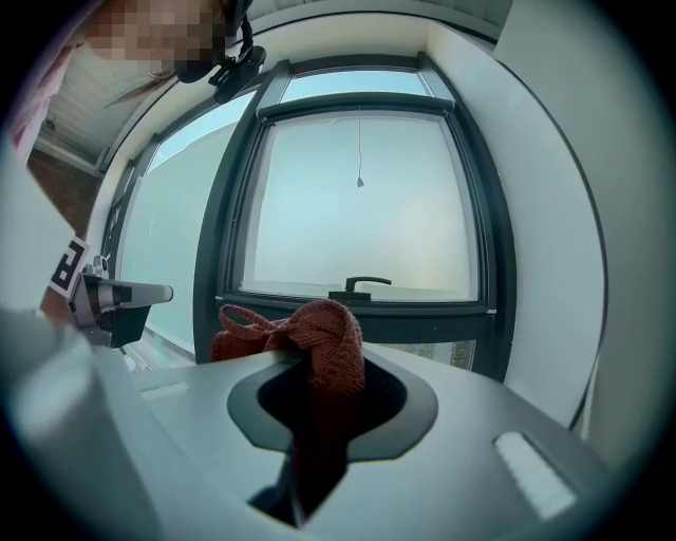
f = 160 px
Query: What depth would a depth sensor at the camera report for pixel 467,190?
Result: About 40.7 cm
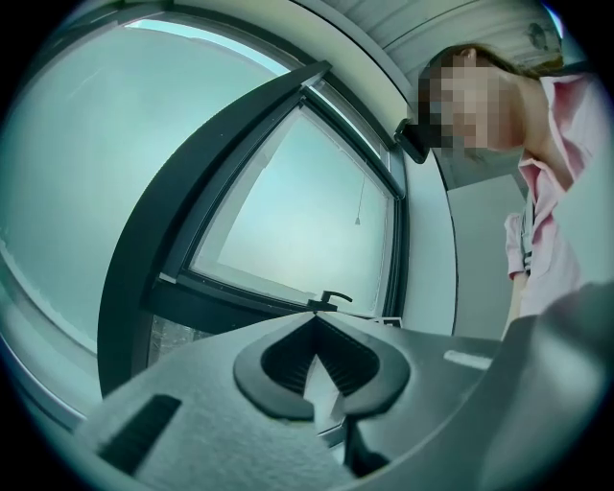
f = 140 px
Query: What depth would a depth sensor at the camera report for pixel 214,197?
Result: About 25.4 cm
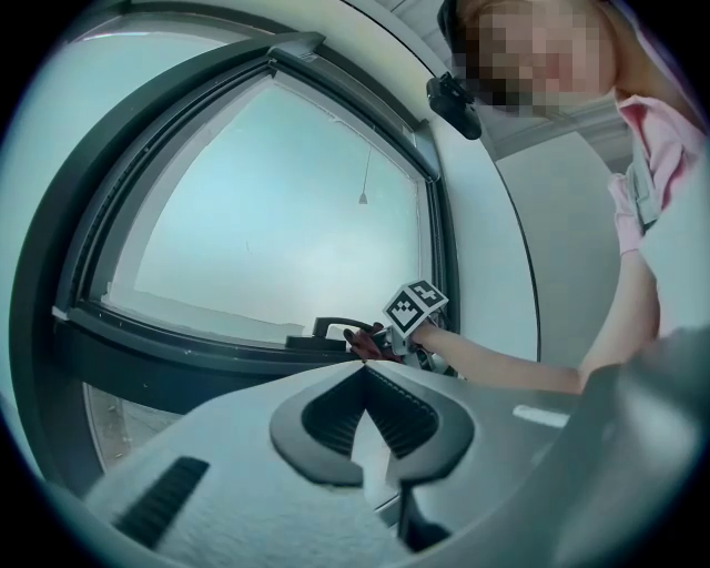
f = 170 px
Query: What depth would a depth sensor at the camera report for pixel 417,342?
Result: About 26.9 cm
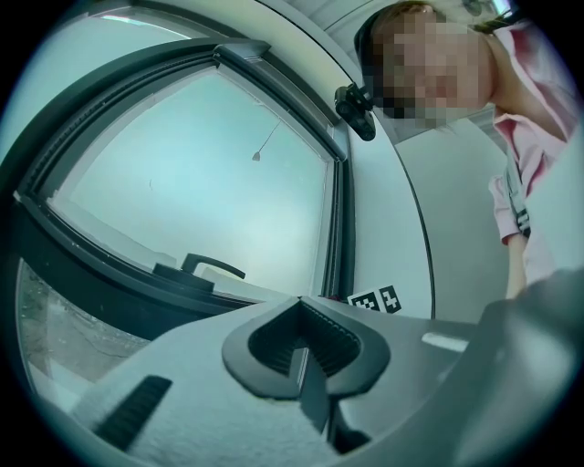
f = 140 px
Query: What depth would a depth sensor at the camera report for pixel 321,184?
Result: About 65.0 cm
